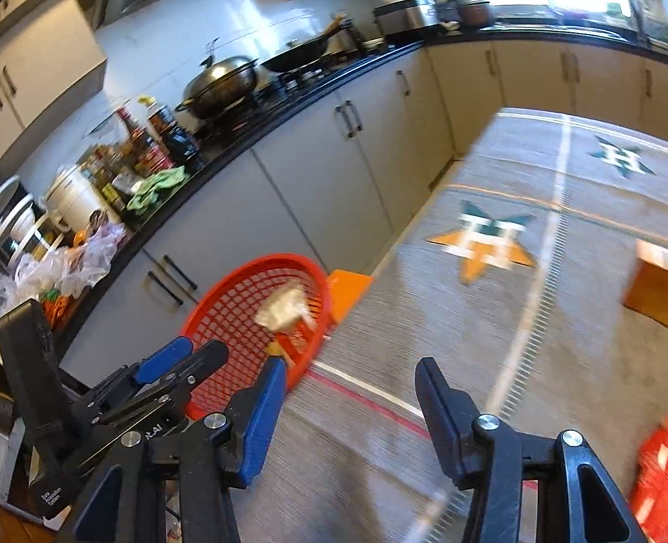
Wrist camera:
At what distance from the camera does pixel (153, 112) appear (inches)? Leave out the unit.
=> 28
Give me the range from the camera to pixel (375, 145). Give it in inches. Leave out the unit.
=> 44
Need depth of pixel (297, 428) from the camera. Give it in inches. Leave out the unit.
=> 8
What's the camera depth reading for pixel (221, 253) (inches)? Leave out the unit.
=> 31
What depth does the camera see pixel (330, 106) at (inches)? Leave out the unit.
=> 35
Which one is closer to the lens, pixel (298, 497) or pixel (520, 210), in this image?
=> pixel (298, 497)
